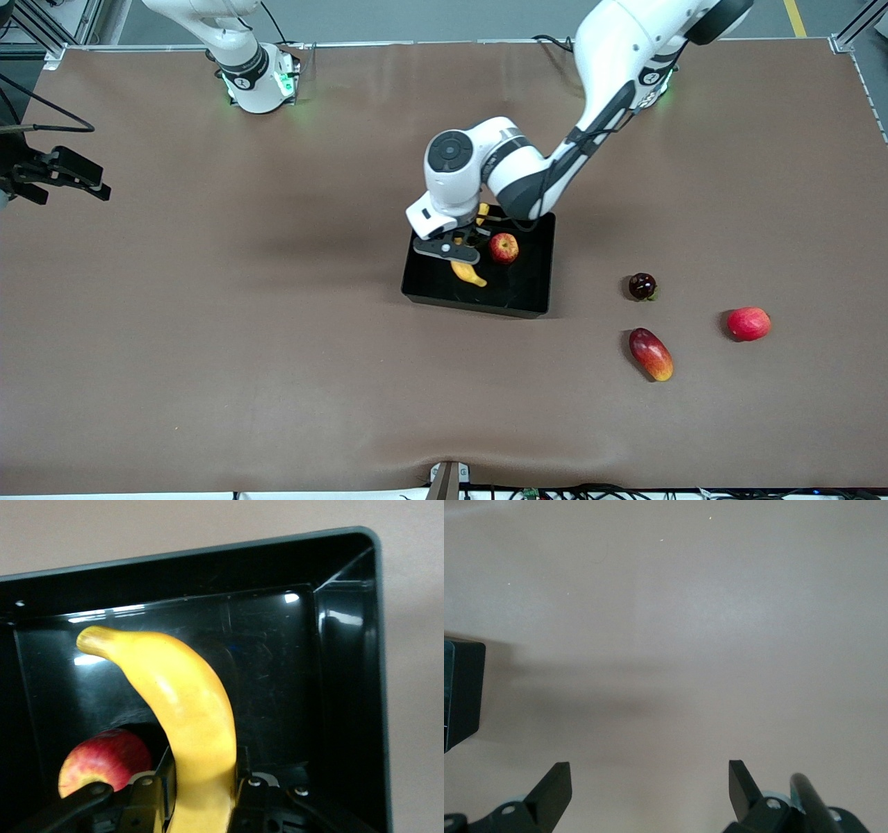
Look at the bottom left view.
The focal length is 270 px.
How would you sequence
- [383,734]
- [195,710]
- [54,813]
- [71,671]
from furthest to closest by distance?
[71,671]
[383,734]
[195,710]
[54,813]

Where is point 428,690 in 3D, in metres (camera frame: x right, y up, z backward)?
(0.192, -0.020, -0.251)

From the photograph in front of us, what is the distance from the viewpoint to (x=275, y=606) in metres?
0.25

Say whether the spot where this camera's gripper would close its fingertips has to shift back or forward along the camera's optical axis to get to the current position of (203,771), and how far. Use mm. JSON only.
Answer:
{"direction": "back", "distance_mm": 31}

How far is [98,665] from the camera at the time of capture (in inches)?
10.48

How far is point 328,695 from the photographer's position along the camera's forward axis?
9.80 inches

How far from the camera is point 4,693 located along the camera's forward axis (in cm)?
25.3

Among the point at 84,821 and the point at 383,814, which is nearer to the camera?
the point at 84,821

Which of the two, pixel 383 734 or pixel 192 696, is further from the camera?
pixel 383 734

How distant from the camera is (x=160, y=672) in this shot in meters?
0.13

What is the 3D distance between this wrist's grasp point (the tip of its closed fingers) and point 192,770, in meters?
0.03

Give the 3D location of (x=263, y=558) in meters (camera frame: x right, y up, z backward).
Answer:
(0.025, 0.072, -0.173)

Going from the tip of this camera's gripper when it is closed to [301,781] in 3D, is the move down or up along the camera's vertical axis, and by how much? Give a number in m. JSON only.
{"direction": "down", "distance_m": 0.050}

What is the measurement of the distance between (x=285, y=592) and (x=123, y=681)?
177mm

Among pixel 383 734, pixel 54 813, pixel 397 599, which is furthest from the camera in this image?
pixel 397 599

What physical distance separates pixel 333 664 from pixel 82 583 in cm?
20.6

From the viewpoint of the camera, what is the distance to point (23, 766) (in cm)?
26.4

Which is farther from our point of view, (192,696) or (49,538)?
(49,538)

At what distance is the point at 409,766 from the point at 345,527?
0.776 feet

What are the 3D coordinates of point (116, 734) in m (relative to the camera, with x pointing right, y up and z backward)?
(-0.097, -0.058, -0.241)

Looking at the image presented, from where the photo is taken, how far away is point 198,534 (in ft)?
0.81

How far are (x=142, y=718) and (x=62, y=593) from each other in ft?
0.43

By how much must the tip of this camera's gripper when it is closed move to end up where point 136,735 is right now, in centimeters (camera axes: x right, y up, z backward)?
(-7.2, 0.0, -8.9)

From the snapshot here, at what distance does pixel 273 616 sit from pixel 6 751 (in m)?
0.28

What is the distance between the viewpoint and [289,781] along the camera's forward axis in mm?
268

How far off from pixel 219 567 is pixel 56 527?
0.18 m

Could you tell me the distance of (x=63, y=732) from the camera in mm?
277
